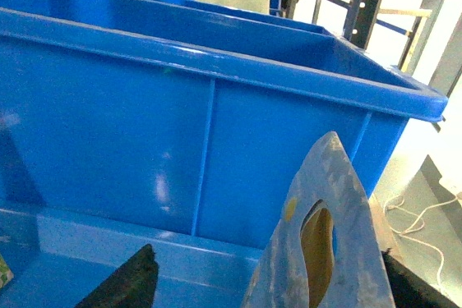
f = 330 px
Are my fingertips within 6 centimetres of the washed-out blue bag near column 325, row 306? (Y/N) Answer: Y.
